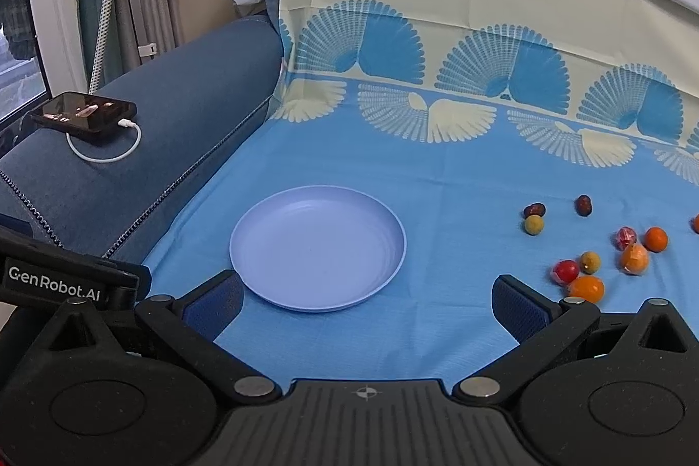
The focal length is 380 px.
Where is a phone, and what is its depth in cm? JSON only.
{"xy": [84, 113], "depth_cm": 36.5}
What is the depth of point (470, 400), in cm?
5.5
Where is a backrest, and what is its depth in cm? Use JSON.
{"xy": [473, 12], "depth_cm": 66.5}
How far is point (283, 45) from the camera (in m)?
0.747
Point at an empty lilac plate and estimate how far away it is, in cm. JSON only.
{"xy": [249, 252], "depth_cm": 42.2}
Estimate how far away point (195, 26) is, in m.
1.031
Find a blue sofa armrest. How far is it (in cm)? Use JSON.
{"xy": [89, 179], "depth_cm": 33.3}
